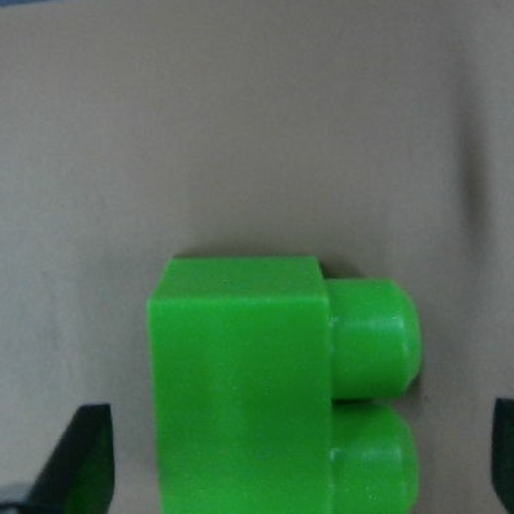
Prompt: How far is the green block near (260, 342) from where the picture was taken?
A. 0.130 m
B. 0.284 m
Response: A.

Prompt: Vertical offset of the green block near (260, 342) w.r.t. gripper axis, tool frame.
A. down by 0.030 m
B. up by 0.030 m
Response: B.

Prompt: How far left or right of the fingertips is the green block near (260, 342) (m)?
Response: left by 0.010 m

